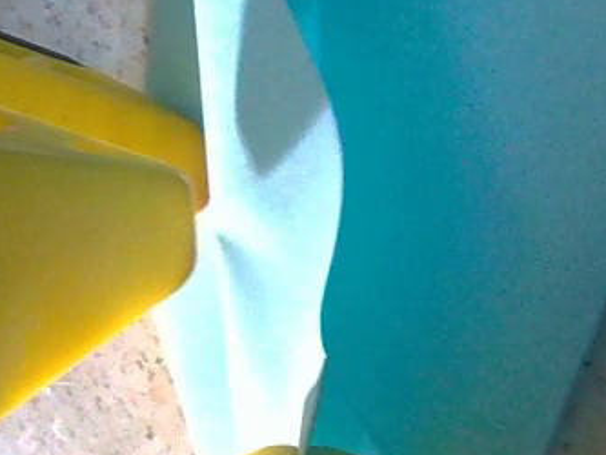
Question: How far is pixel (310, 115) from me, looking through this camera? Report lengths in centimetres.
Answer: About 10.1 cm

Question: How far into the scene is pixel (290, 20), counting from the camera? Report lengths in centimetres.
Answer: About 10.2 cm

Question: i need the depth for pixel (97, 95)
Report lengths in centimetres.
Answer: About 11.8 cm

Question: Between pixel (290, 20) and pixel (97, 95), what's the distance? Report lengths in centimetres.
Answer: About 3.7 cm

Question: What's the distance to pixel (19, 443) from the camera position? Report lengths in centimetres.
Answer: About 22.6 cm

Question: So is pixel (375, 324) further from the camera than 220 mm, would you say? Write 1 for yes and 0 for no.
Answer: 0

